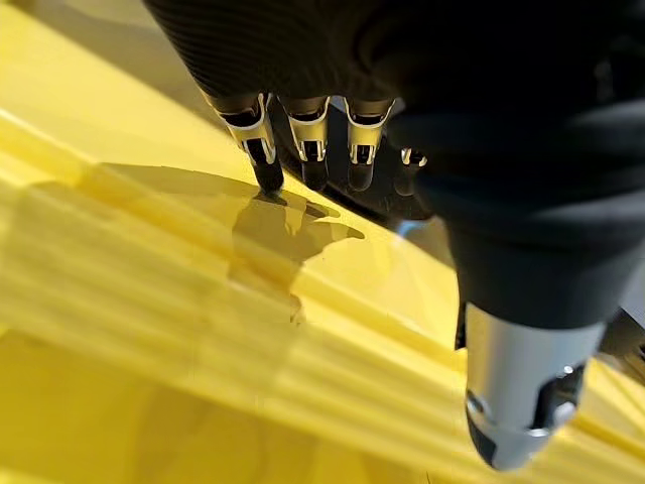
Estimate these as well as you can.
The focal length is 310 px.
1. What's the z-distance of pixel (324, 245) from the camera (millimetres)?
155
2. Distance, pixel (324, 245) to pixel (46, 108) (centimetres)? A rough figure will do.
12
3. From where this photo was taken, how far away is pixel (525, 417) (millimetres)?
71
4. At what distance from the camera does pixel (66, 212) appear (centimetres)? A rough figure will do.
11
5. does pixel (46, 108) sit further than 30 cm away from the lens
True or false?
False
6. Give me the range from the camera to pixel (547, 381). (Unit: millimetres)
66
